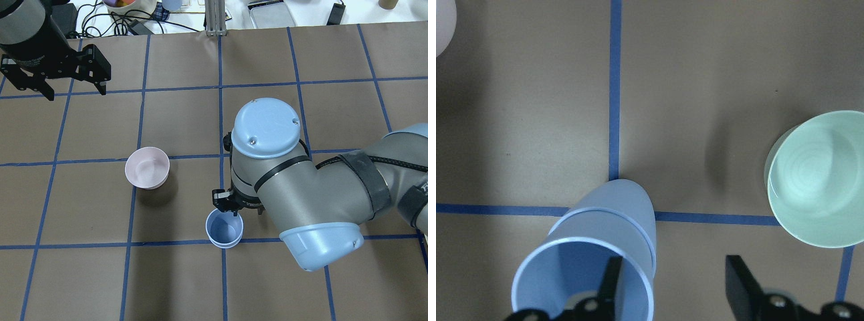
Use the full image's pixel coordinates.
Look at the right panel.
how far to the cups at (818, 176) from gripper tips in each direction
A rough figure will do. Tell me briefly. 15 centimetres to the right, 3 centimetres up and 15 centimetres forward.
